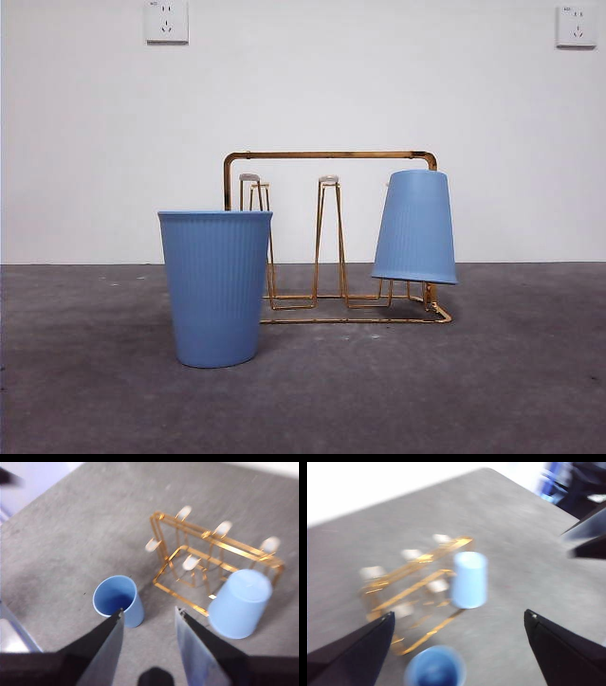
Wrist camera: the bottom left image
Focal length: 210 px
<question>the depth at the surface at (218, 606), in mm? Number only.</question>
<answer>347</answer>
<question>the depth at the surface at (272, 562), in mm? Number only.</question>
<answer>282</answer>
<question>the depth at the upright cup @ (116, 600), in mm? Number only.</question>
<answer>443</answer>
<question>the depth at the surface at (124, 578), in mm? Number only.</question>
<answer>398</answer>
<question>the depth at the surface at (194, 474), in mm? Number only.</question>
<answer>679</answer>
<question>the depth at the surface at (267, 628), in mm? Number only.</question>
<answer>396</answer>
